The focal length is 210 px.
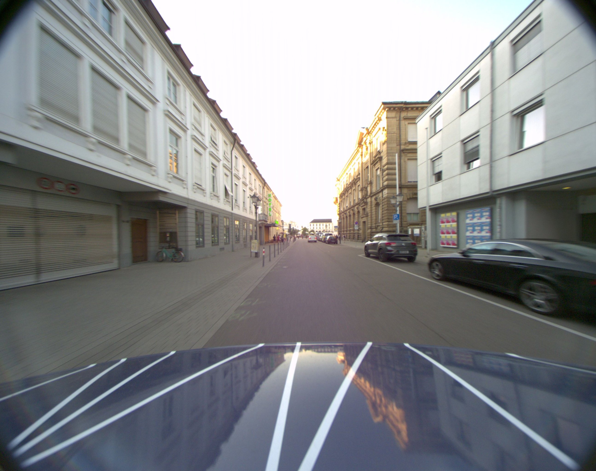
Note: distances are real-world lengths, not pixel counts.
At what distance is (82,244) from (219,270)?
6.52 meters

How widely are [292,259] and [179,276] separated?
6884 millimetres

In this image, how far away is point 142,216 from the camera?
455 inches

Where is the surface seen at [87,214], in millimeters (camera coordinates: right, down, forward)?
(-8617, -930, 8517)

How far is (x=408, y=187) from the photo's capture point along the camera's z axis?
25753 mm

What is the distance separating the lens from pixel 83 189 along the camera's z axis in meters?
8.36

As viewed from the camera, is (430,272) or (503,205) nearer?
(430,272)

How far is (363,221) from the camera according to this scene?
35.7 metres

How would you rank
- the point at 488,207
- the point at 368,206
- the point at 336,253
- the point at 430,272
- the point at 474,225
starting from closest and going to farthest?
the point at 430,272 → the point at 488,207 → the point at 474,225 → the point at 336,253 → the point at 368,206

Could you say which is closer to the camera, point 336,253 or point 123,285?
point 123,285

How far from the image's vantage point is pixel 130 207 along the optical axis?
35.4ft

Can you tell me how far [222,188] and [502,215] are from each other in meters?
19.0

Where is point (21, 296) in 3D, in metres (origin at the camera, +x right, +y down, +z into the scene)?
(-7.95, 1.67, 5.98)

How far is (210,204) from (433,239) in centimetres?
1805

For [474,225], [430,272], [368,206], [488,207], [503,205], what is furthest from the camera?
[368,206]

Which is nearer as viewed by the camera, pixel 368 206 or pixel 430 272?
pixel 430 272

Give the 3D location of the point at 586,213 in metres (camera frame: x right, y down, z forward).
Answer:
(13.80, -1.14, 10.04)

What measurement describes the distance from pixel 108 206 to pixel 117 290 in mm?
4997

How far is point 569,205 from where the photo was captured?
10.4 meters

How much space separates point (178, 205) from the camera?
38.2 ft

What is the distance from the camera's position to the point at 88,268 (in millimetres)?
10002

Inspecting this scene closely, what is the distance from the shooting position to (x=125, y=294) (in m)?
6.14

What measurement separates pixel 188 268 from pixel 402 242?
36.1ft
